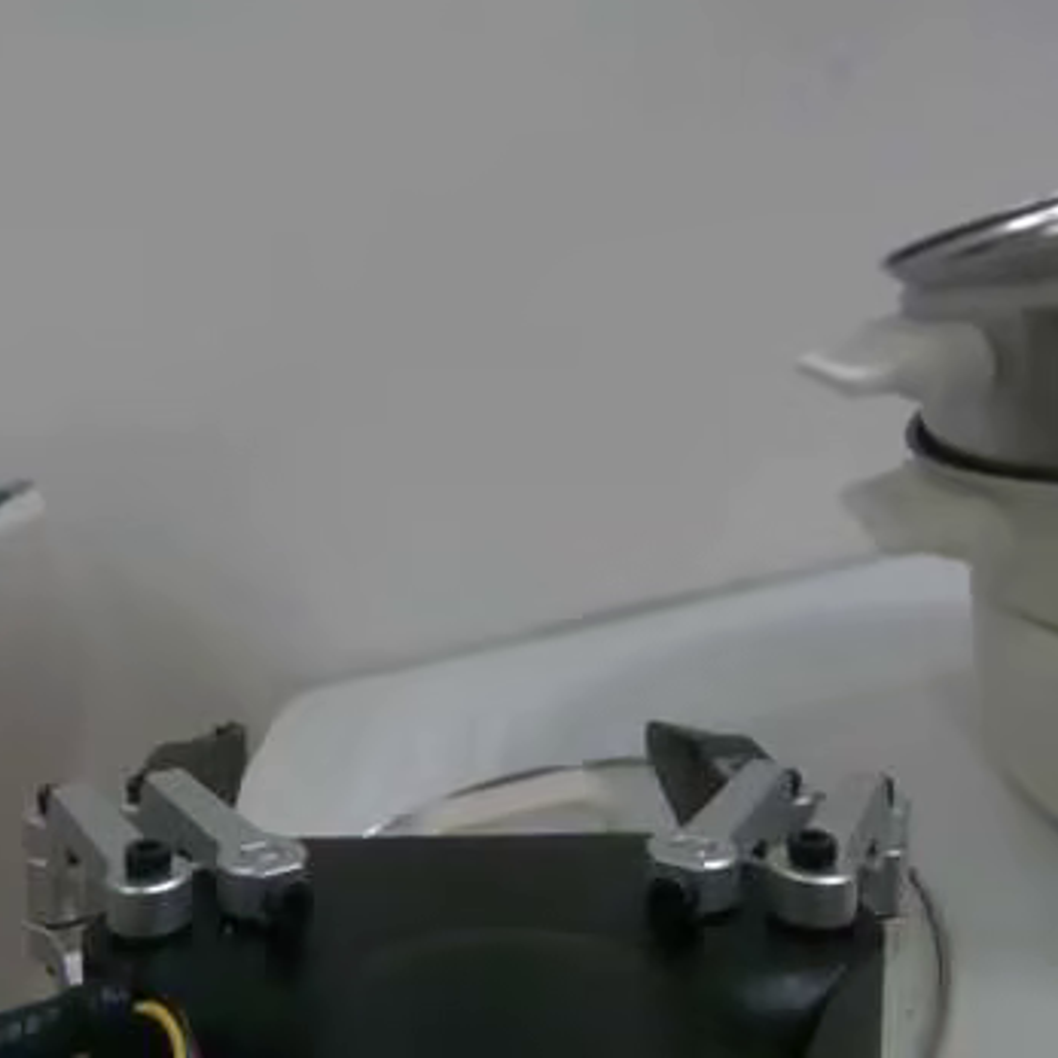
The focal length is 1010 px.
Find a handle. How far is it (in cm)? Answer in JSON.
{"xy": [907, 358], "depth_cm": 33.5}
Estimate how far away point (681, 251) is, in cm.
67.3
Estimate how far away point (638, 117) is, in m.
0.658
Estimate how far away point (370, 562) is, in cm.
75.7
